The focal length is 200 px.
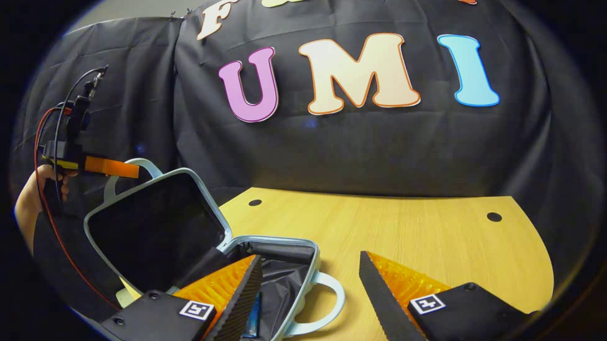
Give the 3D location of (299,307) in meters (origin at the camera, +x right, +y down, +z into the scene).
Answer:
(-0.009, 0.259, 0.260)

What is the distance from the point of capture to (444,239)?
0.400 m

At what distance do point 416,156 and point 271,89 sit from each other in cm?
57.0

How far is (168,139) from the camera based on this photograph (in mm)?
830

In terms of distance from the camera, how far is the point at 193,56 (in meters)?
0.742

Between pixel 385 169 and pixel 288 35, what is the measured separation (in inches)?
26.23

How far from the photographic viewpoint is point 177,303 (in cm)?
6.1

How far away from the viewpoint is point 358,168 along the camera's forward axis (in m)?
0.686

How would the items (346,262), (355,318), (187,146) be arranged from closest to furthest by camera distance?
(355,318) → (346,262) → (187,146)

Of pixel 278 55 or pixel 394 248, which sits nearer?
pixel 394 248

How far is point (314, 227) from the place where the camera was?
57.3 cm

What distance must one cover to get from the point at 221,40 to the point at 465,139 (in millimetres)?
1089

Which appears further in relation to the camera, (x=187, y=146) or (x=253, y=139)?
(x=187, y=146)

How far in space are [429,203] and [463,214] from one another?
136 mm

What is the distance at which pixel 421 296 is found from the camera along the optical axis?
0.072m

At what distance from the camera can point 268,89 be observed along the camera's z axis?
2.178ft

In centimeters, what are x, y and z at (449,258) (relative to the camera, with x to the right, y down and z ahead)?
(34.4, 23.6, 33.5)
